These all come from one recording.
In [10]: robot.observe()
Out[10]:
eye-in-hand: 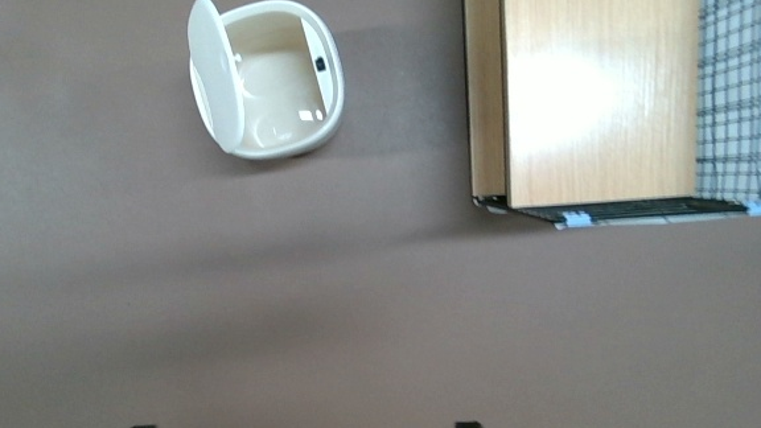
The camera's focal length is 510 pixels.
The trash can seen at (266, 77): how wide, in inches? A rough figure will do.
5 in

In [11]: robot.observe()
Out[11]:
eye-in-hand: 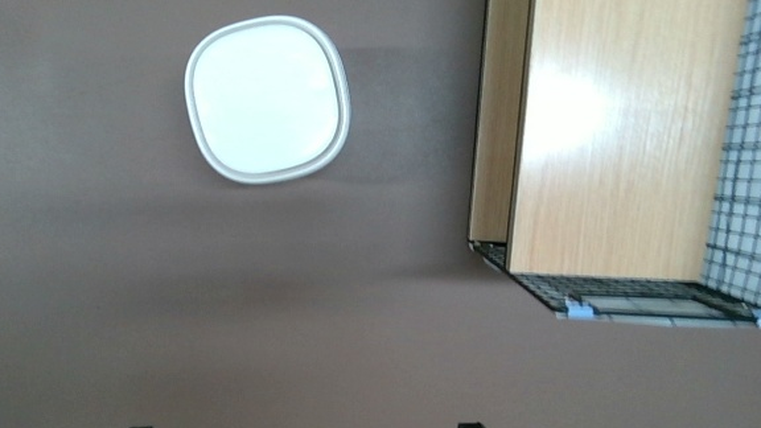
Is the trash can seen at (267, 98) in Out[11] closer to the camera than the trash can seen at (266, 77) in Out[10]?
Yes

